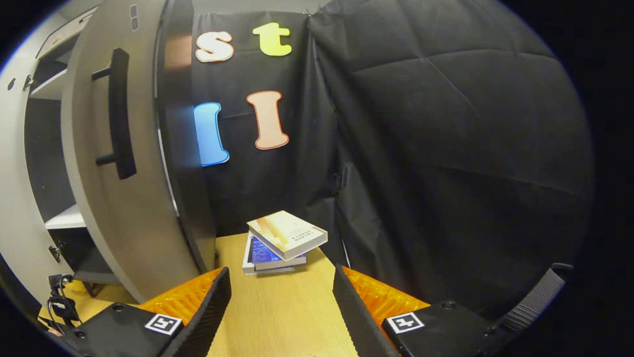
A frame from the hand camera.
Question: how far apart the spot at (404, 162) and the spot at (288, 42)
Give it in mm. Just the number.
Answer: 888

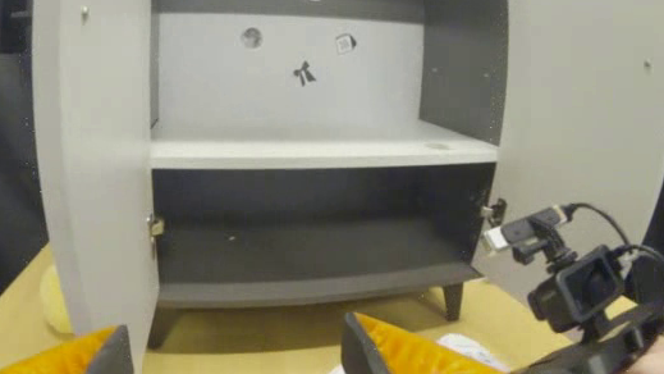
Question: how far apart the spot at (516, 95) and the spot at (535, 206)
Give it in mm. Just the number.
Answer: 169

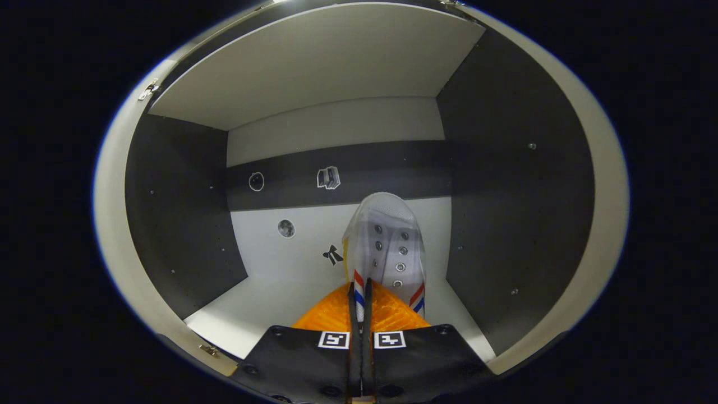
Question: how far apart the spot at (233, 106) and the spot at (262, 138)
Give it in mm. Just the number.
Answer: 116

